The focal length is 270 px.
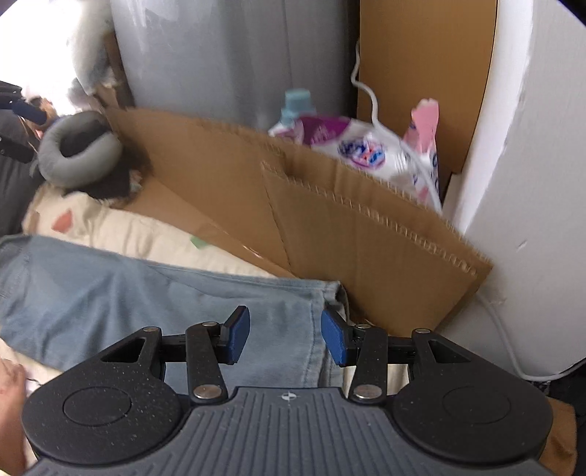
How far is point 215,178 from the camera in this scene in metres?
0.43

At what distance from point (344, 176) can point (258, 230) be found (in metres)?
0.19

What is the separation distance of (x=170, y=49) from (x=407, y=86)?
1.442 ft

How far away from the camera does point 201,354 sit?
7.2cm

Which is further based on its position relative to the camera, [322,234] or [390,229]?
[322,234]

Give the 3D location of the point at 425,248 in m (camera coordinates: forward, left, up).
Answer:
(0.201, -0.110, -0.002)

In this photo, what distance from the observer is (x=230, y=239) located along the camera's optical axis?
1.719 ft

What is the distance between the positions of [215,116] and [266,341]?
1.225 feet

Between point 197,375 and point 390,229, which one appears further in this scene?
point 390,229

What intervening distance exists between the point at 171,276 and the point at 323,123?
13.79 inches

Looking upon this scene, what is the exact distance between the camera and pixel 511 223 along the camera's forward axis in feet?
0.54

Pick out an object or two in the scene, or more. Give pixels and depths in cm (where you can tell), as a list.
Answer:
- grey neck pillow (78, 150): 57.0 cm
- leg hems (318, 307)
- jeans (109, 293): 41.5 cm

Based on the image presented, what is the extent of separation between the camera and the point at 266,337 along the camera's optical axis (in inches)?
14.25

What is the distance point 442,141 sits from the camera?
41.7cm

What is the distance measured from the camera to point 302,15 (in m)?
0.33

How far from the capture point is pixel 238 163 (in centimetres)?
35.0

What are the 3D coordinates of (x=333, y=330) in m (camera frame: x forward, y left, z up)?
(0.102, -0.017, -0.033)

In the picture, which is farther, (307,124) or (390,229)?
(307,124)
